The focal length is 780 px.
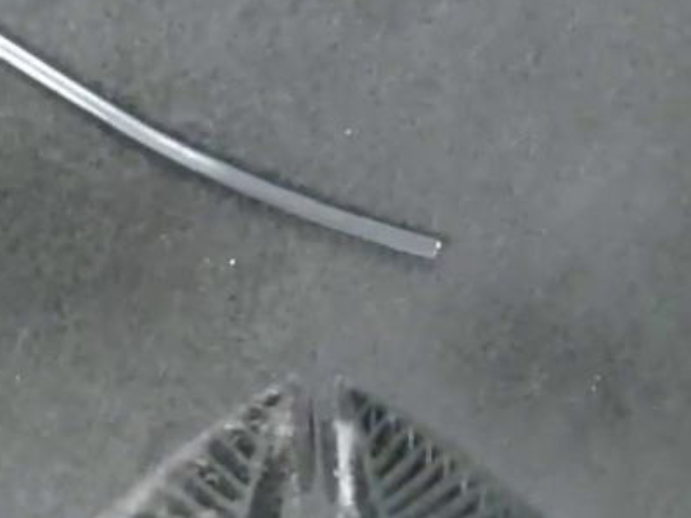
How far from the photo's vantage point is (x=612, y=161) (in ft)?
0.61

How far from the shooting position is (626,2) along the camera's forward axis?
18.3cm

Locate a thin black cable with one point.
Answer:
(200, 163)

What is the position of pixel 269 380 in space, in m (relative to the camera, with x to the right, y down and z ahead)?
(-0.018, 0.029, 0.184)

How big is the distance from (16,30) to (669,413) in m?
0.18

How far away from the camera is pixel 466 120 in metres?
0.18

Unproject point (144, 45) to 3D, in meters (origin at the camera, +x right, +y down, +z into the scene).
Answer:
(-0.042, -0.045, 0.171)

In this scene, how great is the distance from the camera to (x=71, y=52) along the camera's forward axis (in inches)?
6.69

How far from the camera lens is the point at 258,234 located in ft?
0.59

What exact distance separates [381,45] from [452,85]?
0.02 m

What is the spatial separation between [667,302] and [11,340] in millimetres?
155

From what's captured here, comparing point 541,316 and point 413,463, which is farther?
point 541,316

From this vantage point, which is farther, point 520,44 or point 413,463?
point 520,44

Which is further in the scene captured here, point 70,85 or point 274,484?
point 70,85

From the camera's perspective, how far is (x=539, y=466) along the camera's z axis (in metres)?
0.20

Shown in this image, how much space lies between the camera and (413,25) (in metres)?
0.18

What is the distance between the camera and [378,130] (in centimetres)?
18.0

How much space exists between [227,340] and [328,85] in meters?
0.06
